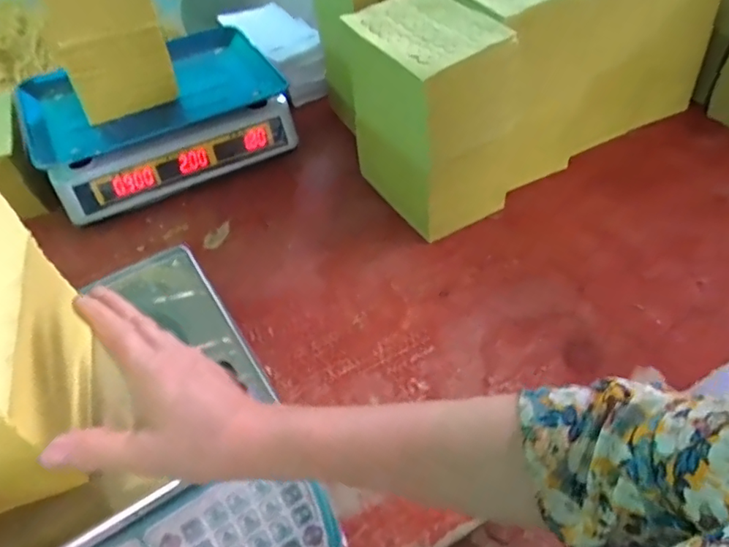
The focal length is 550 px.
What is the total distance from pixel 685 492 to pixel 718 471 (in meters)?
0.02

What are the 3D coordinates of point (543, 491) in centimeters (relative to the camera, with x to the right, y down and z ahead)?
(11.0, 13.4, 33.8)

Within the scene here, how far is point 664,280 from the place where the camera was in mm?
609

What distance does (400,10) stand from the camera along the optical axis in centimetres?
58.9

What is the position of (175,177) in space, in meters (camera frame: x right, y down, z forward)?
(-0.252, -0.129, 0.727)

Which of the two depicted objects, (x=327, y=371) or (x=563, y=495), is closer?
(x=563, y=495)

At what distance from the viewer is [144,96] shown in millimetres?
720

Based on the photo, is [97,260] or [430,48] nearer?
[430,48]

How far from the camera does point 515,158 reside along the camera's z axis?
89.9 cm

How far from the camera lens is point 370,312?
0.61 meters

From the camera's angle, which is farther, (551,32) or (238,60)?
(238,60)

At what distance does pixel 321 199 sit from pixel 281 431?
0.44m

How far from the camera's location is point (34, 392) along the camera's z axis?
14.08 inches

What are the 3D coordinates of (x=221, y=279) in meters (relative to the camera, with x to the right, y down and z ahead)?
(-0.173, 0.007, 0.663)

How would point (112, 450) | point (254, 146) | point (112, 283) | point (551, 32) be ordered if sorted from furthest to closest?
point (254, 146) → point (551, 32) → point (112, 283) → point (112, 450)

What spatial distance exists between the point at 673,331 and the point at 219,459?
1.555ft

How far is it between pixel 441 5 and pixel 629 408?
460mm

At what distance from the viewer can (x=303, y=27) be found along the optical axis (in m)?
0.92

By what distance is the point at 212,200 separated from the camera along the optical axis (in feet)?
2.47

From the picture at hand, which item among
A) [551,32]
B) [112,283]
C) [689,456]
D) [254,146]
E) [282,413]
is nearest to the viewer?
[689,456]

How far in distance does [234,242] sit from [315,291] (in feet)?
0.47

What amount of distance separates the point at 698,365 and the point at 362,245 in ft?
1.25

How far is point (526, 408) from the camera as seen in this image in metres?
0.35
